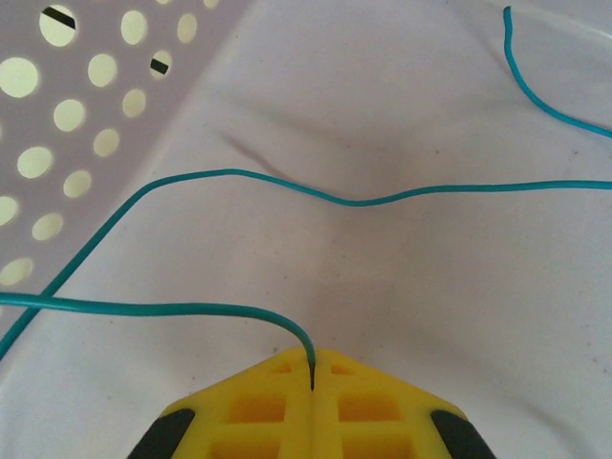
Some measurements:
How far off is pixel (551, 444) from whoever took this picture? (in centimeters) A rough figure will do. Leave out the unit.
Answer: 10
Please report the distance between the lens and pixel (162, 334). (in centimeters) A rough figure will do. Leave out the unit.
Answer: 12
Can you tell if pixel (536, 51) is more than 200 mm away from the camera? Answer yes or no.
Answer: No.
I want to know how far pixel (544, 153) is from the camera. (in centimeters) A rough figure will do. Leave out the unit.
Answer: 12
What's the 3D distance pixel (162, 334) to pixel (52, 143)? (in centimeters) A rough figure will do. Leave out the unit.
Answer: 6
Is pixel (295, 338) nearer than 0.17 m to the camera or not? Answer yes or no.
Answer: Yes.
